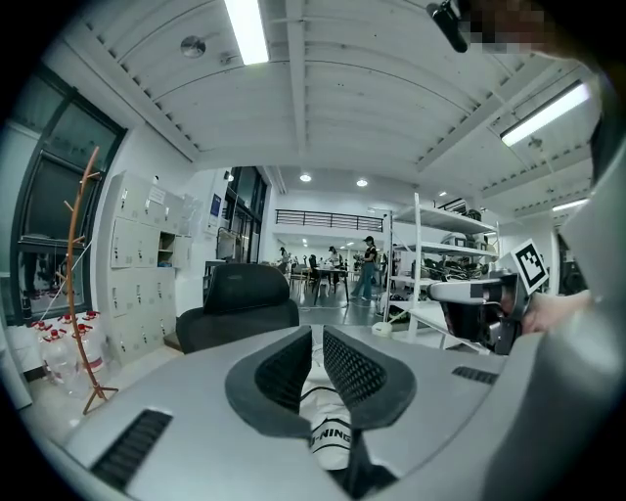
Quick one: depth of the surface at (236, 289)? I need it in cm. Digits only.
49.0
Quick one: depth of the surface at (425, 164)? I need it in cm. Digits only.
177.8
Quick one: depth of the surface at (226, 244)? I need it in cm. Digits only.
325.0
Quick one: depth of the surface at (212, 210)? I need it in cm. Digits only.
273.9
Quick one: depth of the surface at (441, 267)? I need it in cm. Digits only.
152.0
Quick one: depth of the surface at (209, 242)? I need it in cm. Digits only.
273.5
